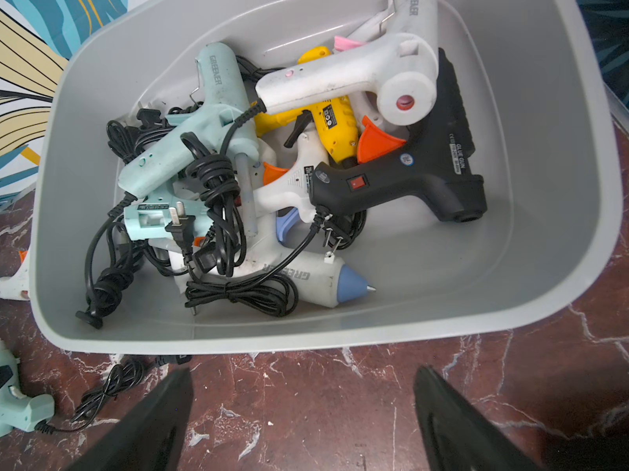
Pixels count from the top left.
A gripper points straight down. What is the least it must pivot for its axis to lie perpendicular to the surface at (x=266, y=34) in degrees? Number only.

73

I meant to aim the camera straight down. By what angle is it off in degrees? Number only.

18

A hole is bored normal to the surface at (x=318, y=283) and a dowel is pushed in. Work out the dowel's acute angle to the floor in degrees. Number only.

75

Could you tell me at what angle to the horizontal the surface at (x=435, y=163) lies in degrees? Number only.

21

